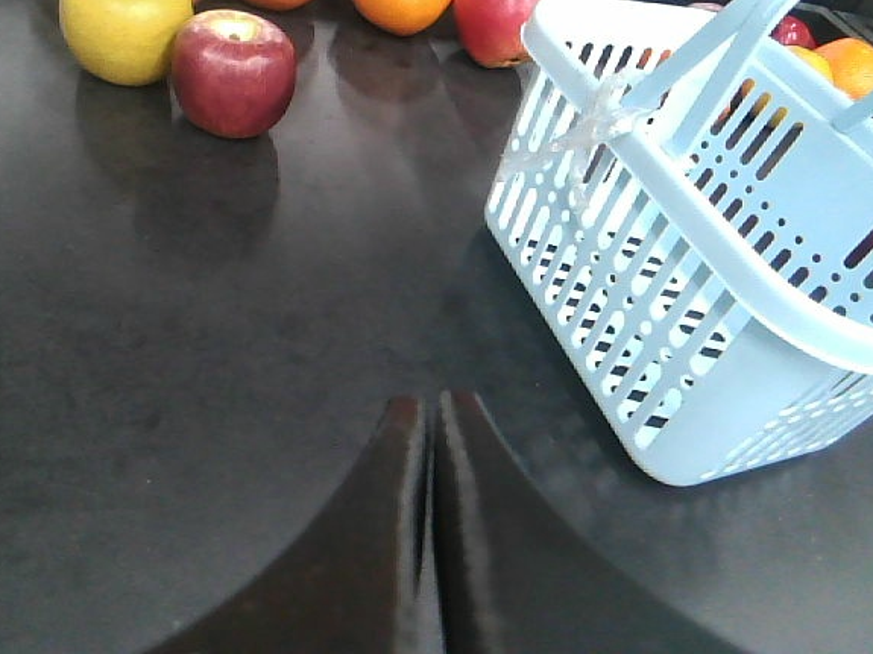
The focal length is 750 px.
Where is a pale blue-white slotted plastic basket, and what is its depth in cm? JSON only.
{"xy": [696, 336], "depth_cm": 33.3}
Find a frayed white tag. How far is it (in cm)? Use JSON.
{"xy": [573, 138], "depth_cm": 35.5}
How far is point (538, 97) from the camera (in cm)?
43.2
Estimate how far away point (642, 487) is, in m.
0.399
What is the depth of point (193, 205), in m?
0.454
